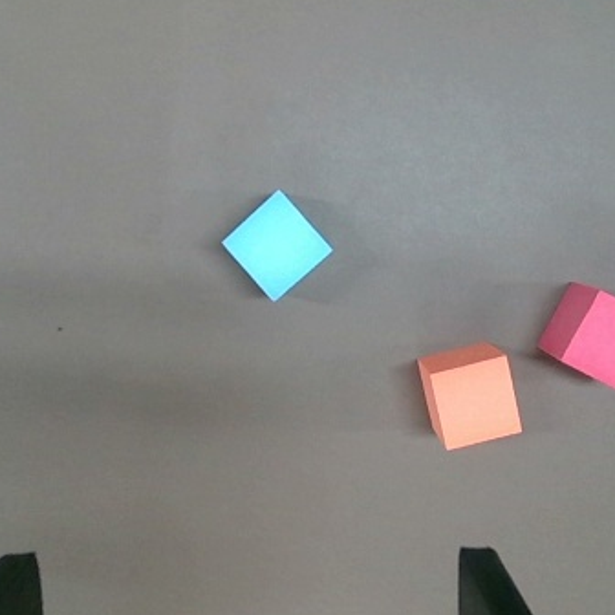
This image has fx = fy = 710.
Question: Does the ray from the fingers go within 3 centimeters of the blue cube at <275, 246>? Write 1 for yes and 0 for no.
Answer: 0

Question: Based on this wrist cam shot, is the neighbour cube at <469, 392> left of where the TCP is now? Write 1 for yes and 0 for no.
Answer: 0

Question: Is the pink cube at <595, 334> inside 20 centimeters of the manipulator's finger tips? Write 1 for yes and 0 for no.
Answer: 0

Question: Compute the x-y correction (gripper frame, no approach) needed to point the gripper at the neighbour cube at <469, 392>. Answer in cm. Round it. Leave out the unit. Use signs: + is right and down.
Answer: [15, 5]

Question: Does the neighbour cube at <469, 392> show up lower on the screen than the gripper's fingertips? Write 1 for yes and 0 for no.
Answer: 0

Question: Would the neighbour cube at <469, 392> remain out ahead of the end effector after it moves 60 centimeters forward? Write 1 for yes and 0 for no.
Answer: 0

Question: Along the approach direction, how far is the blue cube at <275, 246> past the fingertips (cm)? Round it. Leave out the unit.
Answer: 37

